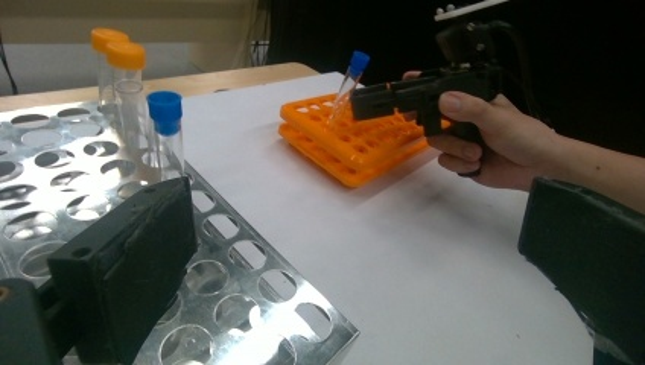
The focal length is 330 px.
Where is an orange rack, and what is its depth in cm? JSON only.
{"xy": [356, 149], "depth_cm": 34.6}
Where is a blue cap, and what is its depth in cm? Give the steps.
Position in the image: (165, 101)
Opposite edges: (165, 92), (165, 134)
Size in the image = 134 - 92 = 42 px
Actual size ~ 2.2 cm
Distance = focal length * actual size / size in the image = 330 * 2.2 / 42 = 17.3 cm
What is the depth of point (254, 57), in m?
1.819
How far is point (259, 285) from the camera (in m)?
0.156
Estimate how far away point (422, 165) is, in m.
0.445
